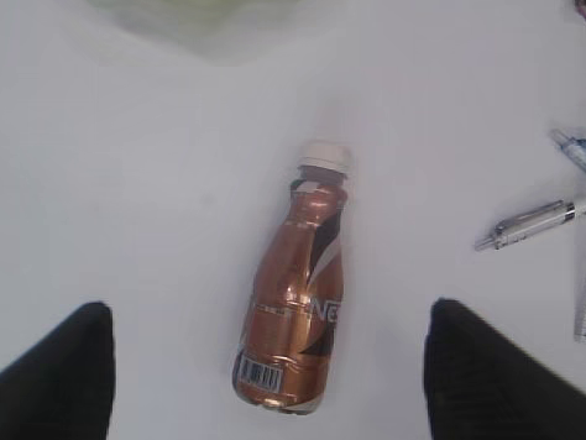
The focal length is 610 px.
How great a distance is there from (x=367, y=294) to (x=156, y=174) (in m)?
0.169

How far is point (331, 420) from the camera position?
1.370 ft

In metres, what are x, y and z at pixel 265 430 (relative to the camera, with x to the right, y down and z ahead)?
(-0.019, 0.141, 0.419)

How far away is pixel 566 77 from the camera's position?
418 millimetres

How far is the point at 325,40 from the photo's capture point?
0.425 m

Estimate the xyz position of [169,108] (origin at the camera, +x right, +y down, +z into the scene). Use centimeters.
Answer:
(-8.8, -8.0, 42.9)

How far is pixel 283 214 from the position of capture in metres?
0.423

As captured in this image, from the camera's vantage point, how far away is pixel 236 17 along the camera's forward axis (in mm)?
428

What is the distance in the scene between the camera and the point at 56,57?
0.434 m

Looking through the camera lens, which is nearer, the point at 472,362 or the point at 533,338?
the point at 472,362

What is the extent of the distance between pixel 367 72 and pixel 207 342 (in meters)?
0.218

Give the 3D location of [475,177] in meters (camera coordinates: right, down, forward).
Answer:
(0.122, -0.029, 0.418)

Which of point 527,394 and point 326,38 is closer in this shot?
point 527,394

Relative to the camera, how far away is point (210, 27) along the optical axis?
42.9 centimetres

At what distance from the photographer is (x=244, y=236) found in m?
0.424

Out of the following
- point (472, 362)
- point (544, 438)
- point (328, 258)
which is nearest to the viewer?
point (544, 438)

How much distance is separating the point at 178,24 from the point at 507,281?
28.8 centimetres

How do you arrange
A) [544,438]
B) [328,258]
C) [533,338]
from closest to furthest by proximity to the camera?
1. [544,438]
2. [328,258]
3. [533,338]

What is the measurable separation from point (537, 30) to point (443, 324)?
1.215 ft

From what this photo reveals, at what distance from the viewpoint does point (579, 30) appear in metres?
0.418

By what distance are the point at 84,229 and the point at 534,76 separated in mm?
329

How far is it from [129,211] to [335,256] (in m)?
0.153

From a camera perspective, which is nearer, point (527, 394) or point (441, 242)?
point (527, 394)
